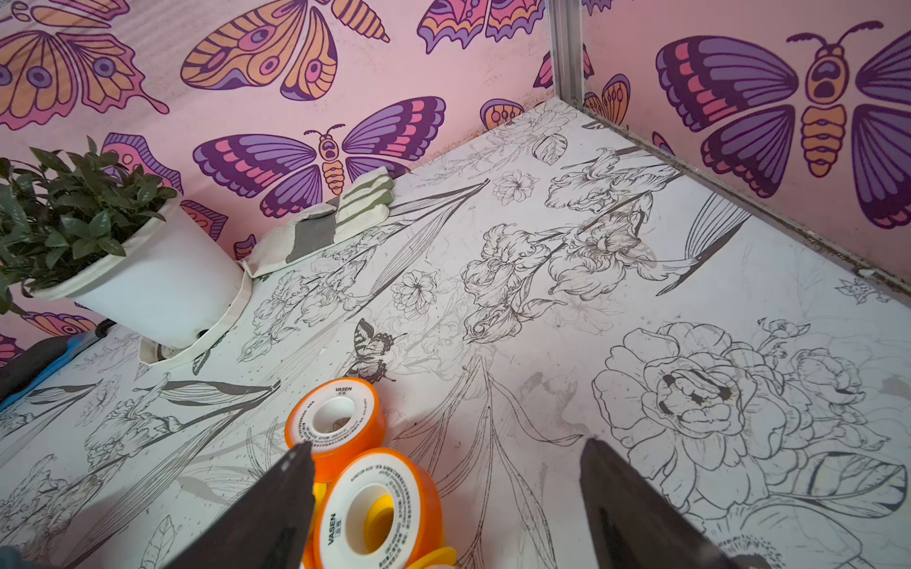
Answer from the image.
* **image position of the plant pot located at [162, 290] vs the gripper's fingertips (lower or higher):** higher
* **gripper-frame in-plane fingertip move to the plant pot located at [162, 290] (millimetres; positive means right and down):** (-333, 89)
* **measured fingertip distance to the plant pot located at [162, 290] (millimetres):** 433
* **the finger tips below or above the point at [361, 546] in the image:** above
